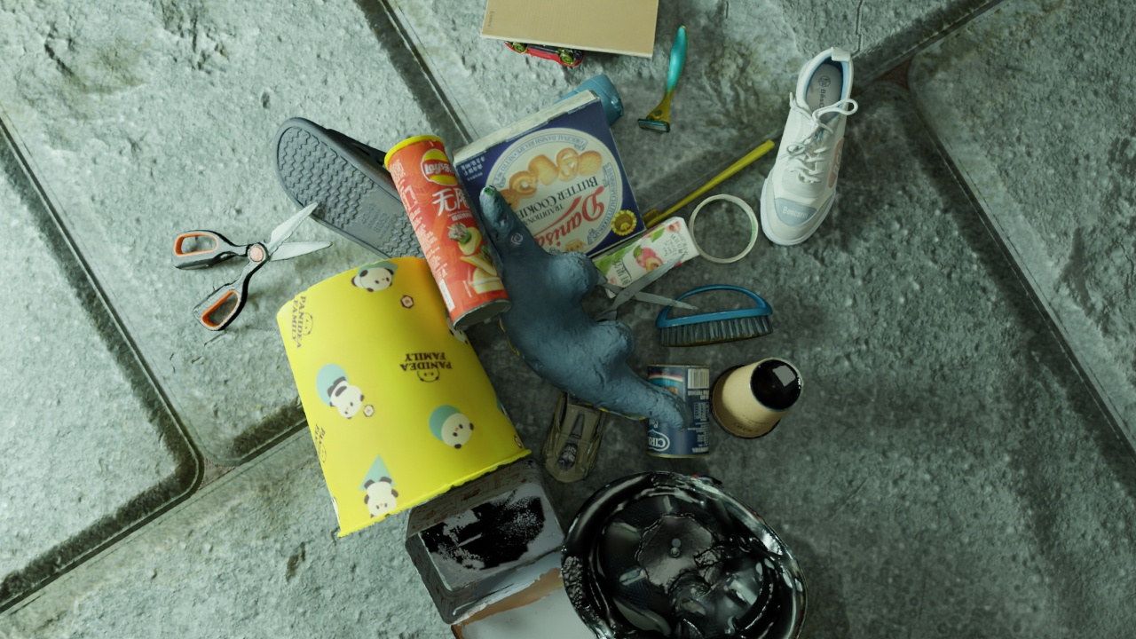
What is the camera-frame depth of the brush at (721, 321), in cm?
99.6
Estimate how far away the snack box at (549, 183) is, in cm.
96.4
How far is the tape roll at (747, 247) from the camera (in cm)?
101.9
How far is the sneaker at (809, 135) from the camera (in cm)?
98.1
